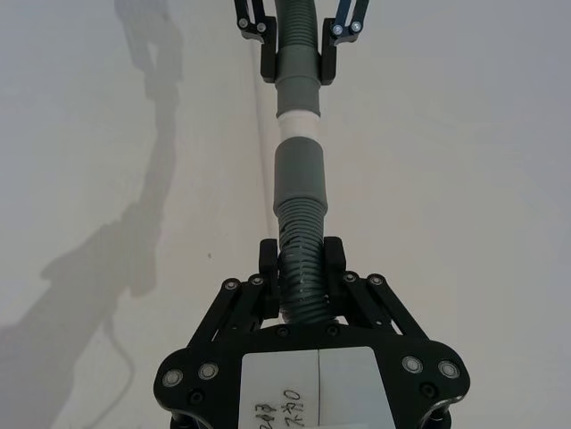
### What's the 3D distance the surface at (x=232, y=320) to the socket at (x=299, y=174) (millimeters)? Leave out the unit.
79

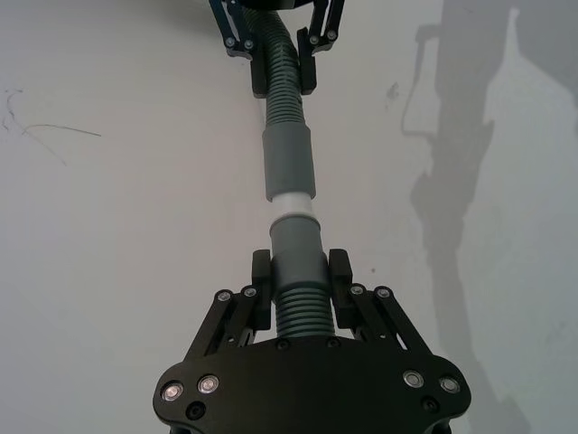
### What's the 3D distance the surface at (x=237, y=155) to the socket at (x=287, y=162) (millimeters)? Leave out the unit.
438

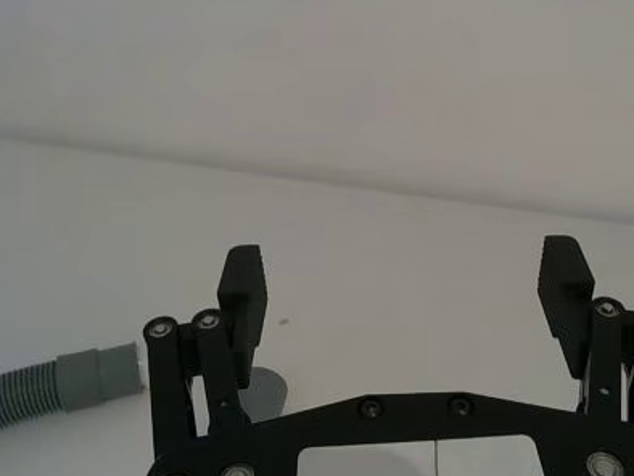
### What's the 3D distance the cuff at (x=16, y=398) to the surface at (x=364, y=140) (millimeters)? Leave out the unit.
279

